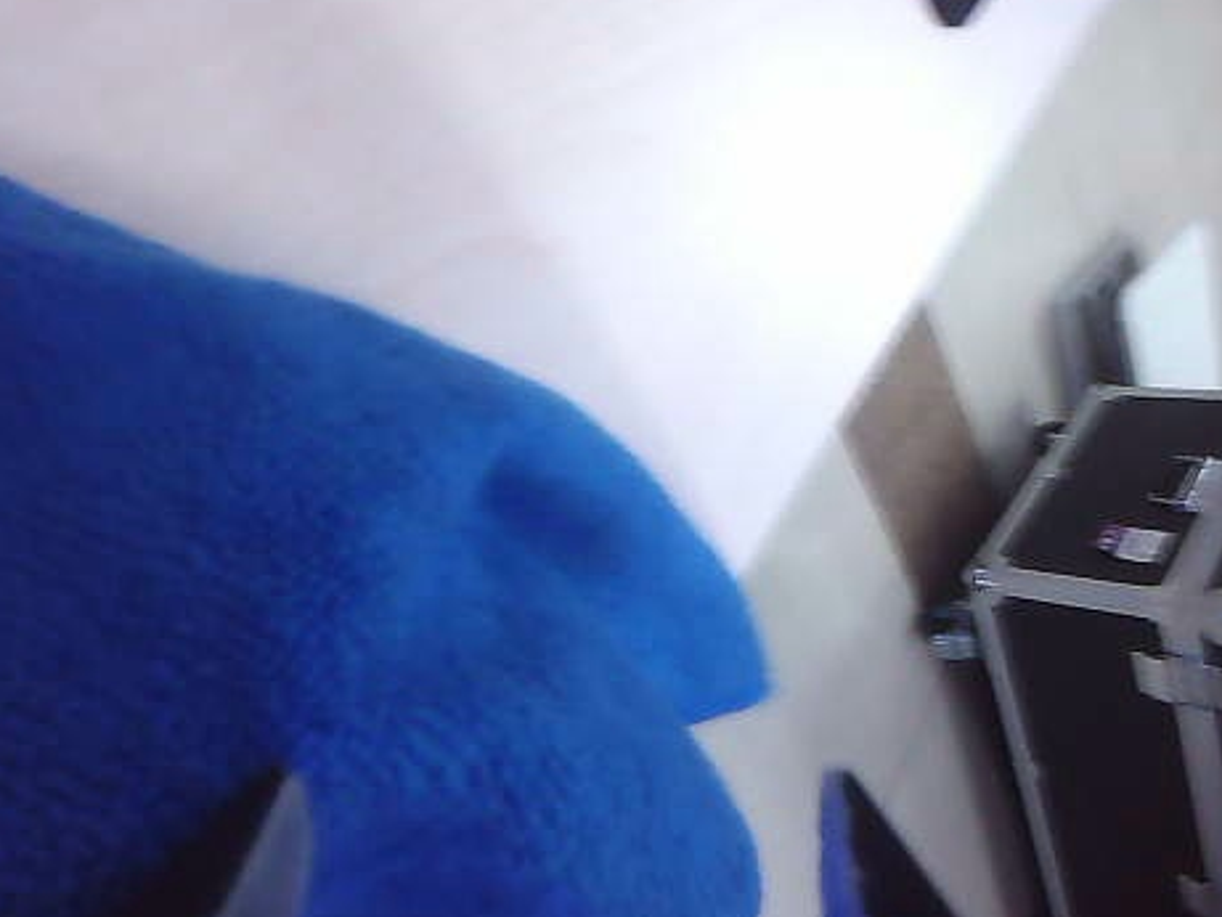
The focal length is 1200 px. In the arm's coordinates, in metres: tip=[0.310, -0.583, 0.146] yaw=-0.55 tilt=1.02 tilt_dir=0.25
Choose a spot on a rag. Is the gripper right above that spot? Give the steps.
Rag: at (202, 563)
Where the gripper would land: (303, 718)
Error right in the image ≈ -0.007 m
Error up in the image ≈ 0.015 m
Image right, in the arm's axes = (cos(yaw), sin(yaw)) = (cos(-0.55), sin(-0.55)) = (0.853, -0.523)
Image up, in the arm's axes = (-sin(yaw), cos(yaw)) = (0.523, 0.853)
Move = error right × image right + error up × image up = -0.007 × (0.853, -0.523) + 0.015 × (0.523, 0.853) = (0.002, 0.016) m
Goal = tip + move = (0.310, -0.583) + (0.002, 0.016) = (0.312, -0.567) m
Distance to move = √(0.002² + 0.016²) = 0.016 m
Lined up (within 0.02 m)? 0.016 < 0.02, so yes
